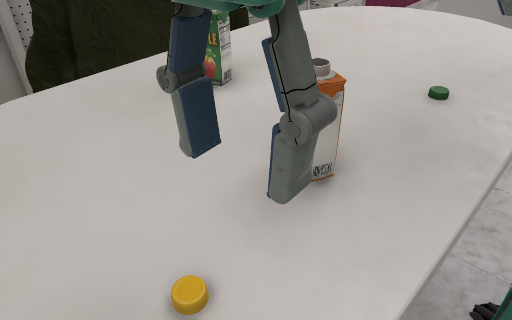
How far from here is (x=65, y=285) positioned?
29.1 cm

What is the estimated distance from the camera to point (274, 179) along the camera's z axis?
0.179 m

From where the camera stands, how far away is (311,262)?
30.5 centimetres

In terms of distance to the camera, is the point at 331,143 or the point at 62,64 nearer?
the point at 331,143

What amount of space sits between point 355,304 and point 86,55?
3.113ft

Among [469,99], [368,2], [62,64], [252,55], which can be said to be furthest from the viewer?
[368,2]

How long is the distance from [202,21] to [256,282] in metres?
0.194

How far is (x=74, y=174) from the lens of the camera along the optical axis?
40.7 centimetres

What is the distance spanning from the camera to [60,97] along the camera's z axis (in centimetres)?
56.4

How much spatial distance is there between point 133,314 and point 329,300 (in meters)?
0.140

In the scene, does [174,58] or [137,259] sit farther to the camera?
[137,259]

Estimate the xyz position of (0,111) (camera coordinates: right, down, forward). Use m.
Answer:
(-0.355, -0.067, 0.531)

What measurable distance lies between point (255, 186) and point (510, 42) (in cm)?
64.7

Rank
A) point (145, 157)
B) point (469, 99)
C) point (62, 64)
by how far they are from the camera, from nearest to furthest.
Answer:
point (145, 157), point (469, 99), point (62, 64)

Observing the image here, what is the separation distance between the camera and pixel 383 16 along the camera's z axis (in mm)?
895

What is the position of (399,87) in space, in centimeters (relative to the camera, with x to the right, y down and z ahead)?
(21.5, -10.9, 57.2)

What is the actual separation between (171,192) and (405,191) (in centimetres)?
23.1

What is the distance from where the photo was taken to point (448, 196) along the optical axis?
36.8 cm

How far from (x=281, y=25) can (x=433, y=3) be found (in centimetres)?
450.8

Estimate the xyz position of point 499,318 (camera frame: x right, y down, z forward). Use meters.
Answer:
(0.572, 0.373, 0.897)

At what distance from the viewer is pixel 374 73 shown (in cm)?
61.8

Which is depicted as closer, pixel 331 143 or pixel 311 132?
pixel 311 132

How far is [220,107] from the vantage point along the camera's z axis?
0.529m
